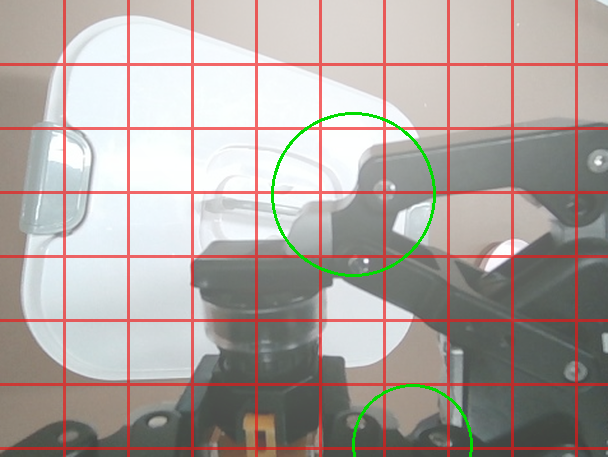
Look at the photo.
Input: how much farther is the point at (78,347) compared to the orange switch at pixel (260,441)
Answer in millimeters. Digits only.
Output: 163
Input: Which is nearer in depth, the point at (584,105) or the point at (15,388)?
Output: point at (15,388)
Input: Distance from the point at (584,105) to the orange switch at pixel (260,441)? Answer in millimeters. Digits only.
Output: 1036
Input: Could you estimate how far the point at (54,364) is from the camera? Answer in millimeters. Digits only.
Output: 425
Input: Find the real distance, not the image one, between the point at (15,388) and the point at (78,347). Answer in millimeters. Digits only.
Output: 167
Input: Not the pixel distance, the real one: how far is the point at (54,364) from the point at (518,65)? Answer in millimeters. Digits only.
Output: 804
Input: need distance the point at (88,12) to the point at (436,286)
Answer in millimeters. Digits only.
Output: 443
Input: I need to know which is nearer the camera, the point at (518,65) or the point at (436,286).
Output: point at (436,286)
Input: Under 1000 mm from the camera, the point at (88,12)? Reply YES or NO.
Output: YES
